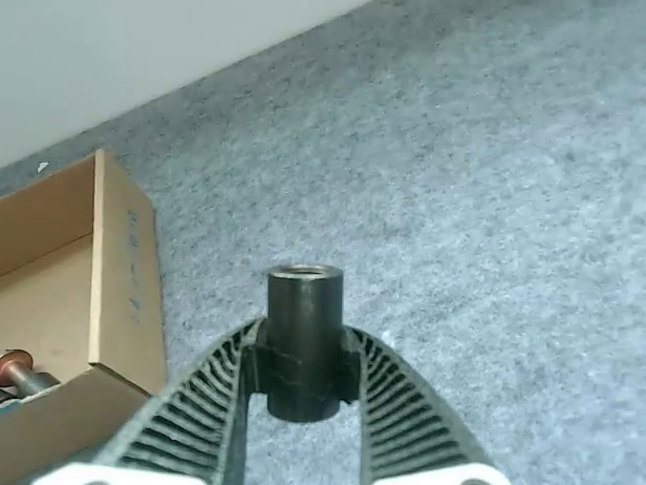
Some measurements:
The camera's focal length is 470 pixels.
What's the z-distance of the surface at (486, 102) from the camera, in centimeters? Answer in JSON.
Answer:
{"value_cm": 28.4}
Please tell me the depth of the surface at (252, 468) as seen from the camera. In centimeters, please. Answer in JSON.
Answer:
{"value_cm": 19.1}
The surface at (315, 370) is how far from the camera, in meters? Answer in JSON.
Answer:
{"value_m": 0.112}
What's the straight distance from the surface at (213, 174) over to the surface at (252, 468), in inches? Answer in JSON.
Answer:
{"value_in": 7.8}
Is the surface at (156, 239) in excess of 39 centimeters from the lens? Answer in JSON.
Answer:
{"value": false}
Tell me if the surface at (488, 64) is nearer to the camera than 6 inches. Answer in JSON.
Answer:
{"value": false}
